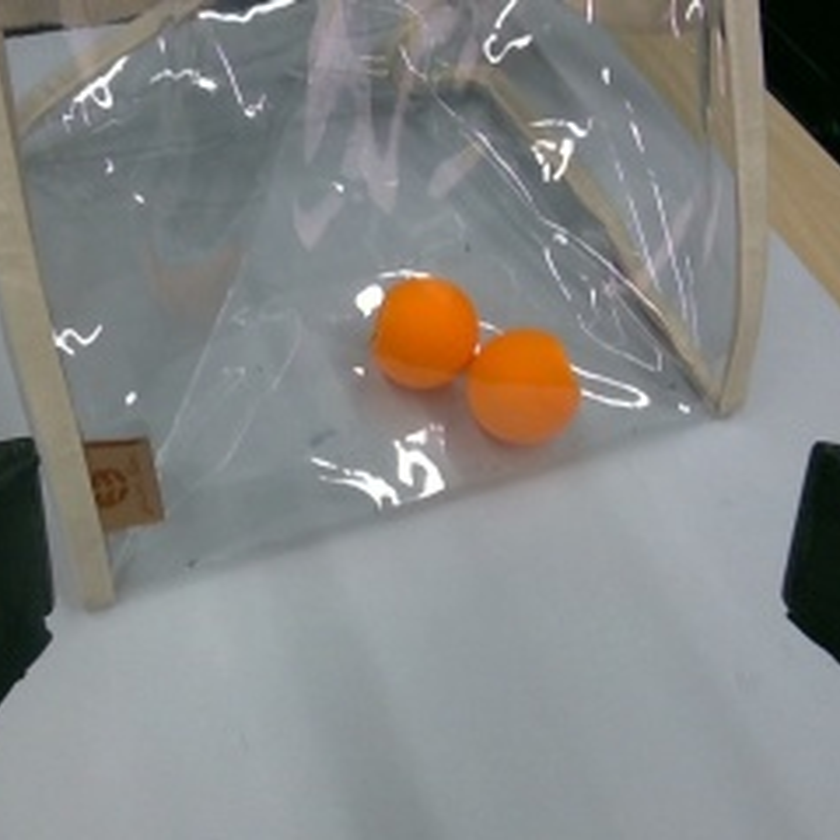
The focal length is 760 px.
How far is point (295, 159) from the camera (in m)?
0.345
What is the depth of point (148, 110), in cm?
34.5
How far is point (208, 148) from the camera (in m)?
0.342
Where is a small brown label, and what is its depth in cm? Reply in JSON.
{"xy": [120, 460], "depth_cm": 20.9}
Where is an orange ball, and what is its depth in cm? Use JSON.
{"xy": [519, 376], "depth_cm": 26.2}
